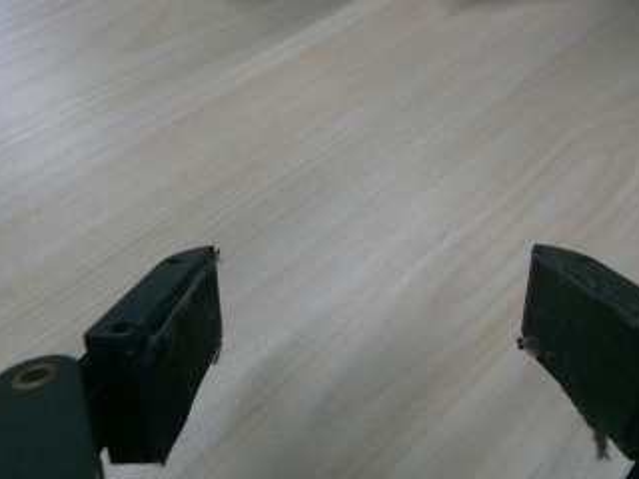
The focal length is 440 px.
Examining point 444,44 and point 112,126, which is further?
point 444,44

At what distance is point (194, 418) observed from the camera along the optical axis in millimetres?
120

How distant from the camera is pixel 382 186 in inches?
6.31

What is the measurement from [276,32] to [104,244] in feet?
0.420

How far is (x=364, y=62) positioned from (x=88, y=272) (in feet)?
0.467

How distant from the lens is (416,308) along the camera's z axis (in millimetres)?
136

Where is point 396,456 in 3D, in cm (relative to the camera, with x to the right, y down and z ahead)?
(2.1, 5.8, 11.4)

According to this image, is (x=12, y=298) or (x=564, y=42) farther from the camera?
(x=564, y=42)

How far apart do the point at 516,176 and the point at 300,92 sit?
0.312ft

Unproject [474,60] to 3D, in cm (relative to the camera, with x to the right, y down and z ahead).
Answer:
(7.2, -8.4, 19.9)

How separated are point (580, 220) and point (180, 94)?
0.544 feet

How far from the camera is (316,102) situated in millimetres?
184

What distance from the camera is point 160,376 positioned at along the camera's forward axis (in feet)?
0.232

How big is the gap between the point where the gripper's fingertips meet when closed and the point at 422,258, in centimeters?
3.8

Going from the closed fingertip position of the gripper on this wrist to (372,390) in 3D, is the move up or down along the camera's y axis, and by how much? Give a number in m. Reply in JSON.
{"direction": "down", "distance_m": 0.035}

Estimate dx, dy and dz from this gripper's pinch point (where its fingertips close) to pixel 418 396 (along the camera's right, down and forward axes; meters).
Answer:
(0.013, 0.037, 0.009)

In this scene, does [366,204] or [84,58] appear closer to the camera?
[366,204]

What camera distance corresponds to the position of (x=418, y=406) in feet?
0.396

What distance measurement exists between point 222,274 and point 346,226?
4.5 centimetres

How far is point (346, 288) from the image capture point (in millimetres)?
140

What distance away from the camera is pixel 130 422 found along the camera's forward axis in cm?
6.8

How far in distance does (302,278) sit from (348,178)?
0.044 meters

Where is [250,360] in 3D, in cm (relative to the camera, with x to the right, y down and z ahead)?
(-2.0, 3.5, 12.8)

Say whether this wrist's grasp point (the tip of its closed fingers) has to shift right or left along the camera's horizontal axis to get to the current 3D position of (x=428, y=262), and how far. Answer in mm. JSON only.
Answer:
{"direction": "right", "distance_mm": 22}

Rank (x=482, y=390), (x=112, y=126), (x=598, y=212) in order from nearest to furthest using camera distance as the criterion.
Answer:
(x=482, y=390), (x=598, y=212), (x=112, y=126)

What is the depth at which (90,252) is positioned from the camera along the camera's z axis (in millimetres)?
147

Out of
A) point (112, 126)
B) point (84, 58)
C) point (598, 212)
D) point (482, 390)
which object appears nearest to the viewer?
point (482, 390)
